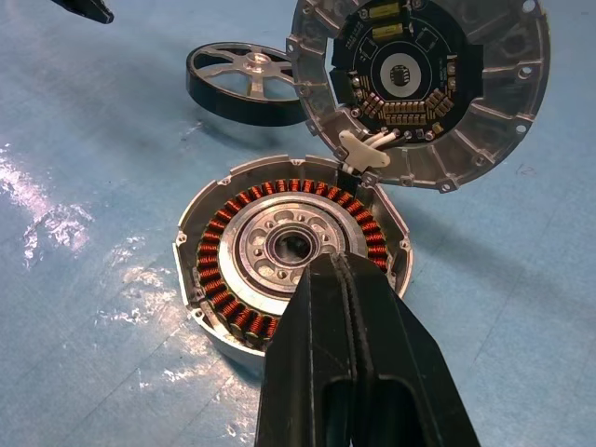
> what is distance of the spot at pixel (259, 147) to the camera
~233 millimetres
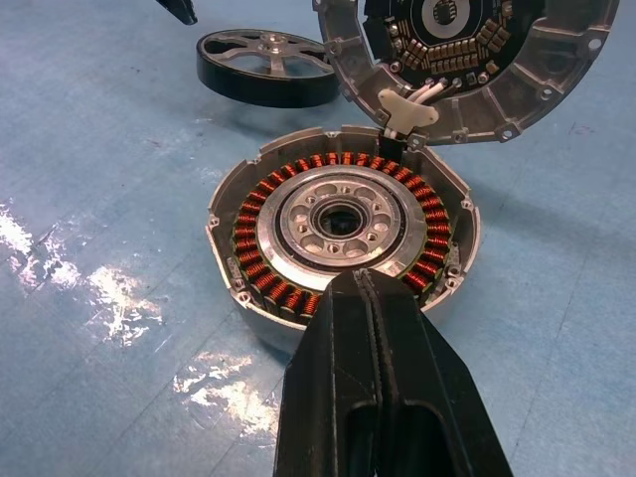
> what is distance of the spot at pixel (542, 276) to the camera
~159 millimetres
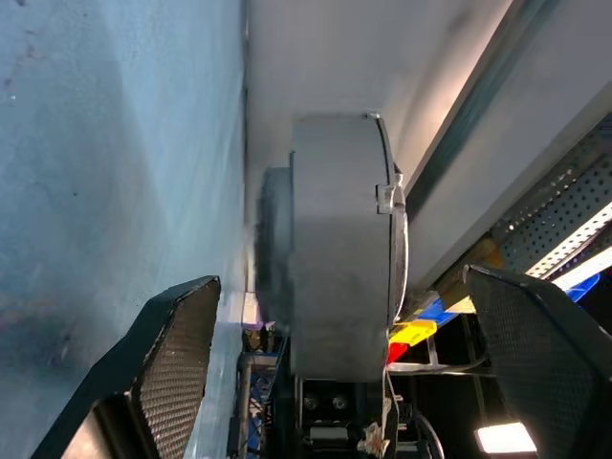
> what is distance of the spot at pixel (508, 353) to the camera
~86 millimetres
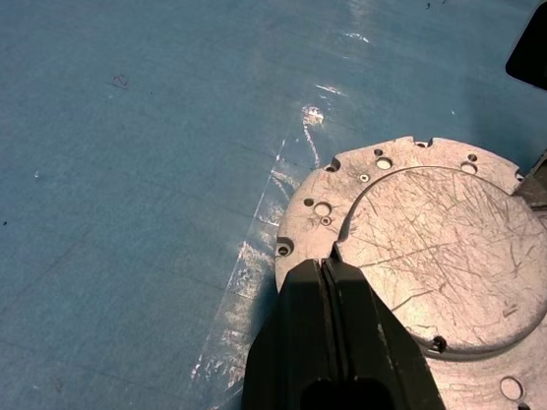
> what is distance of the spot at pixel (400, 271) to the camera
~101 millimetres
